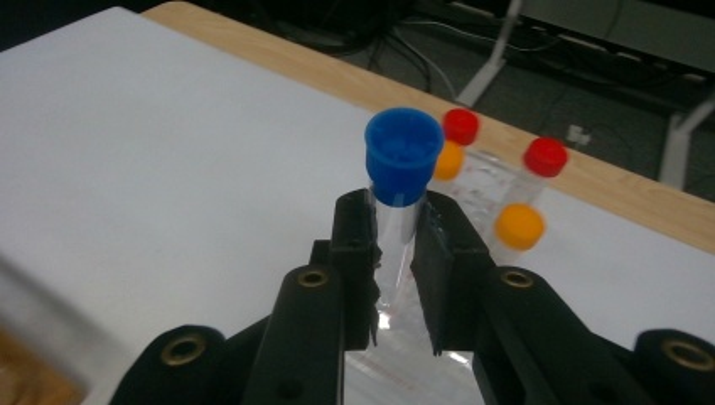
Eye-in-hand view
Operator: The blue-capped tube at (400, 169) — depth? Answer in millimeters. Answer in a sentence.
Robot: The camera is separated from the blue-capped tube at (400, 169) by 64 mm.
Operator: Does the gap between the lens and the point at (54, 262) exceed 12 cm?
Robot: Yes
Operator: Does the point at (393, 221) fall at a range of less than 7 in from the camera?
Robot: Yes
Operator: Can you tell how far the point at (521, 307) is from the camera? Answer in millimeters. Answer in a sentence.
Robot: From the lens, the point at (521, 307) is about 61 mm away.
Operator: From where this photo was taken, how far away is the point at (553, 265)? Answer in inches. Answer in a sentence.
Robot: The point at (553, 265) lies at roughly 11.7 in from the camera.
